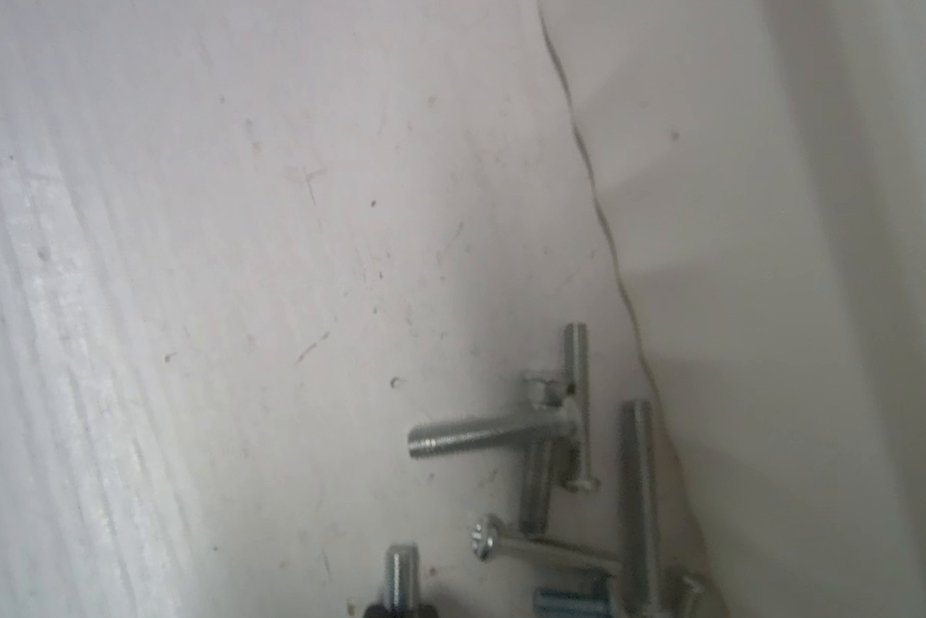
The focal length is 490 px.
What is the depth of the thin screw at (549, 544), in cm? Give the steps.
True span ≈ 2.7 cm
Edge pixels: (471, 535), (594, 550)
Span in pixels = √((594 - 471)² + (550 - 535)²) = 124 px
Distance = focal length × true span / span in pixels = 490 × 2.7 / 124 = 10.7 cm
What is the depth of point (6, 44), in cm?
8.9
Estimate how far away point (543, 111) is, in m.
0.106
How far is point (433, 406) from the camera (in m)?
0.102
